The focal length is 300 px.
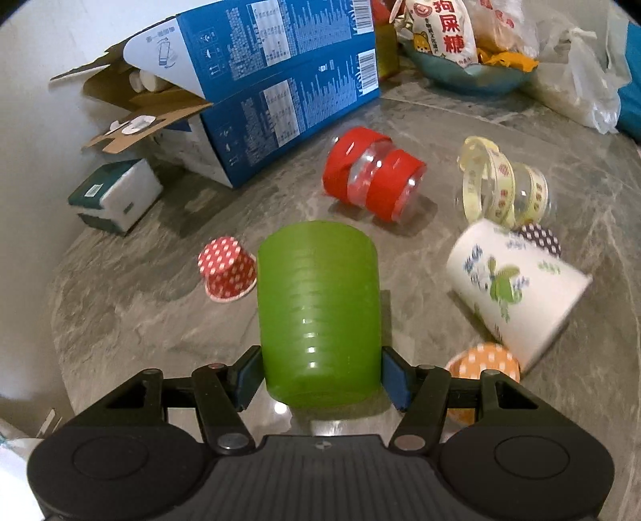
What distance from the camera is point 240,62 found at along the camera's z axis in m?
0.221

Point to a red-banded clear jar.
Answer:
(374, 180)

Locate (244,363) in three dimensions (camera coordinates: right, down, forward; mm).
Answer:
(-32, 33, 120)

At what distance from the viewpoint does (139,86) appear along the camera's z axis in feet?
0.991

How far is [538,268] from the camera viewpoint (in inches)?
4.94

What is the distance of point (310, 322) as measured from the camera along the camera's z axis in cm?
12.8

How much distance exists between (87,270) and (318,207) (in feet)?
0.993

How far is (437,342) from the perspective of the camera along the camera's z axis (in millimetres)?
180

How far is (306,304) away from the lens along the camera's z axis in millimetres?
131

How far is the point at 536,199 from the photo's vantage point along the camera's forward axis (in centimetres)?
17.5

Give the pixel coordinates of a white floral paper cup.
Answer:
(517, 284)

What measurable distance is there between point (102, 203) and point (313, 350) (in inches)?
12.52

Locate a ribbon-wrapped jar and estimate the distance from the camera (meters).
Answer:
[504, 188], 0.172 meters

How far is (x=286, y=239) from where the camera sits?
14.5 centimetres

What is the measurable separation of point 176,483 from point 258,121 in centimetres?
32.5

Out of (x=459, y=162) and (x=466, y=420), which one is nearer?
(x=466, y=420)

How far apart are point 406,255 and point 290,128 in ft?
0.718

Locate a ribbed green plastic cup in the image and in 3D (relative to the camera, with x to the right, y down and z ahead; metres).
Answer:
[318,308], at (-0.001, 0.010, 0.130)

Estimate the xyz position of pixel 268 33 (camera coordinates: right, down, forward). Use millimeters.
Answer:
(-53, -256, 221)

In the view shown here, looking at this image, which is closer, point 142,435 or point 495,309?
point 142,435

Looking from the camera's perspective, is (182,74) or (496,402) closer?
(496,402)
